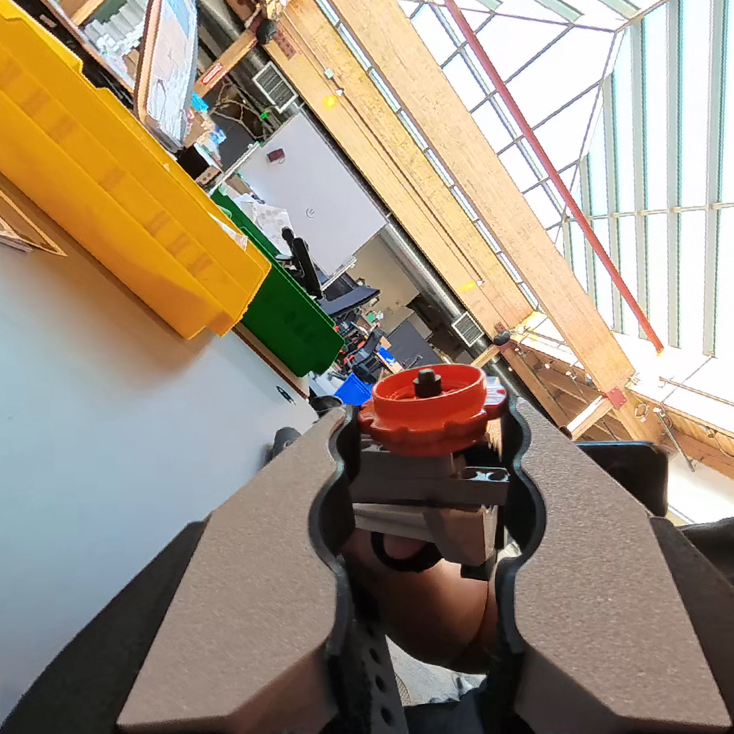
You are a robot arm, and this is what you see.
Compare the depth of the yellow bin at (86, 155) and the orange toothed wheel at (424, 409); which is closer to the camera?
orange toothed wheel
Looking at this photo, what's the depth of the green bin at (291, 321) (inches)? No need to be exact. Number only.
37
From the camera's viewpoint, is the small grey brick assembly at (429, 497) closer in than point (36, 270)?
yes
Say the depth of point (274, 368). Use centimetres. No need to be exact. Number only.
87
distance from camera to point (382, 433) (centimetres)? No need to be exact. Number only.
13
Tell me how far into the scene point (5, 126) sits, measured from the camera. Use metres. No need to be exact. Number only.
0.51
